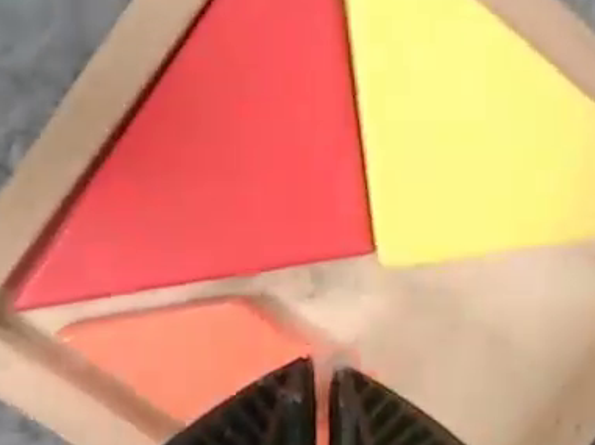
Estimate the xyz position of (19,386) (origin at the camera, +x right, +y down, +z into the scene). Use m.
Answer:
(-0.055, 0.033, 0.145)

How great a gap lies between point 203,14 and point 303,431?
0.258 ft

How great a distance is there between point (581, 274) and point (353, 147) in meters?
0.056

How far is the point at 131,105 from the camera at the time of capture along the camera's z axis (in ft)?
0.454

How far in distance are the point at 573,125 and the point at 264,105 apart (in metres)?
0.060

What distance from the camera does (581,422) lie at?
0.146 meters

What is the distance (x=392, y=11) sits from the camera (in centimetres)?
13.4

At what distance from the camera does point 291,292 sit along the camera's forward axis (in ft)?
0.480

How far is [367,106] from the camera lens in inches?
5.35

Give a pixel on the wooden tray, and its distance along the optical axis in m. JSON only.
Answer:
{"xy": [97, 130], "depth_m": 0.139}

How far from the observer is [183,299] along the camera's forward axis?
0.147 m

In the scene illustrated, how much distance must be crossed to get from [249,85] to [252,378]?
0.191 ft

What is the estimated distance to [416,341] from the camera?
148 mm

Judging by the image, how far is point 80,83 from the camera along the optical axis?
13.8 cm

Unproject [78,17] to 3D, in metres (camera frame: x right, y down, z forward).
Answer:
(-0.042, -0.039, 0.144)
